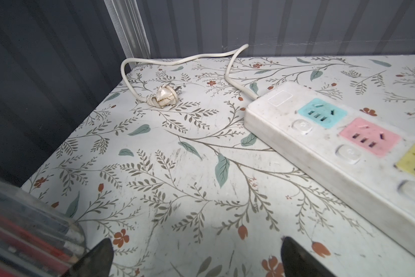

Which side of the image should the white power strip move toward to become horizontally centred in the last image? Left
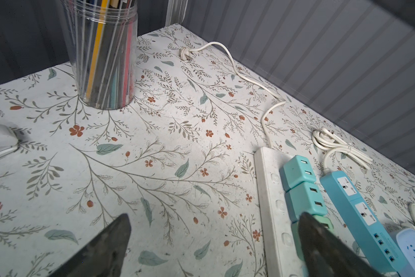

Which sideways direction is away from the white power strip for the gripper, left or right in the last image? Left
